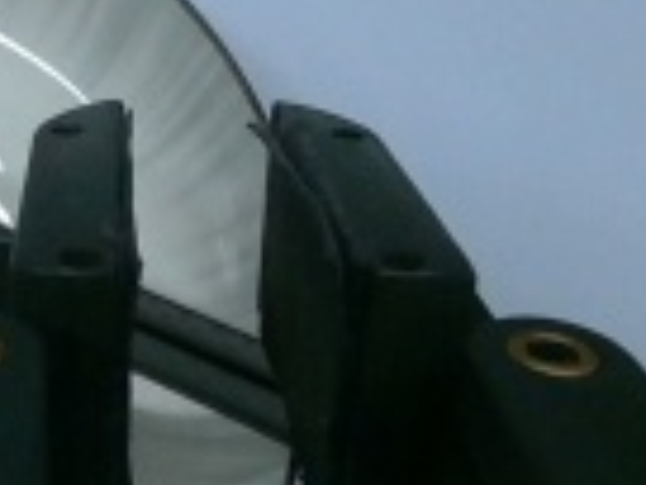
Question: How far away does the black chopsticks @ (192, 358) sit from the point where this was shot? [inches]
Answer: 6.2 in.

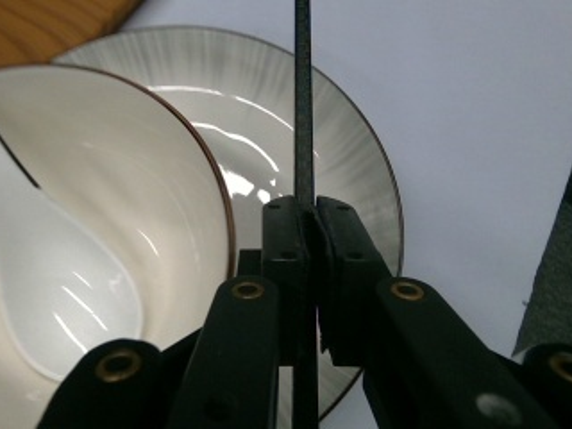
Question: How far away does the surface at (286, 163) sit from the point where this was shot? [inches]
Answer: 6.8 in.

